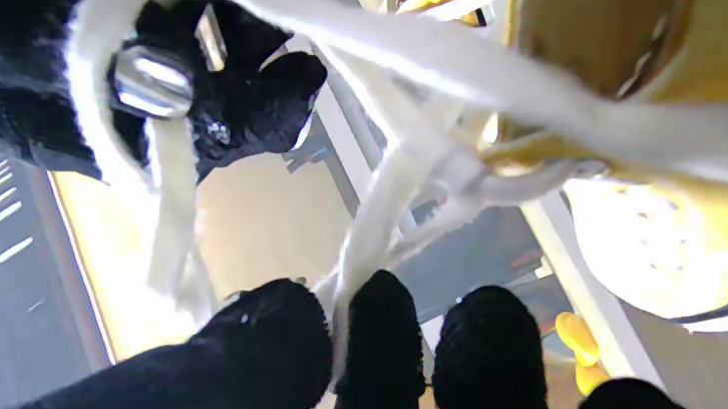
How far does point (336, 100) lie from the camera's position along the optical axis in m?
0.629

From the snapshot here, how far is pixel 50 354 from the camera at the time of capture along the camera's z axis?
637mm

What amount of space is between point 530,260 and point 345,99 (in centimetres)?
26.7

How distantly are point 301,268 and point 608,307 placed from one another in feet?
1.006

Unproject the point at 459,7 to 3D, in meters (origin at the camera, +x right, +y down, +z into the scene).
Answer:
(0.051, -0.102, 0.310)

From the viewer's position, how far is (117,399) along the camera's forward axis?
69mm

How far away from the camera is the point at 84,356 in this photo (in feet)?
2.041

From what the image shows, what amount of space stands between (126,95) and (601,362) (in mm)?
471

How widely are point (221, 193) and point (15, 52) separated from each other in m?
0.560

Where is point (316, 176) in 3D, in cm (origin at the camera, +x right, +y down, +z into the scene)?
(-5.2, -2.8, 61.2)

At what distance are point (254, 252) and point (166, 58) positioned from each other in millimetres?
516

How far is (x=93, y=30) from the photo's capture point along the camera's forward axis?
97mm

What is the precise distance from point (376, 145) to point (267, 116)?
1.523 ft

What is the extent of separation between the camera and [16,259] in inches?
26.80

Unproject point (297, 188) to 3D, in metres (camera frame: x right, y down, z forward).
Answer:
(-0.073, -0.015, 0.615)

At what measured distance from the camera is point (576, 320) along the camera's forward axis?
48.8 cm

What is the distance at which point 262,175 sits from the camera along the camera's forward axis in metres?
0.631

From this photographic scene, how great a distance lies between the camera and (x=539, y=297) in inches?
19.84
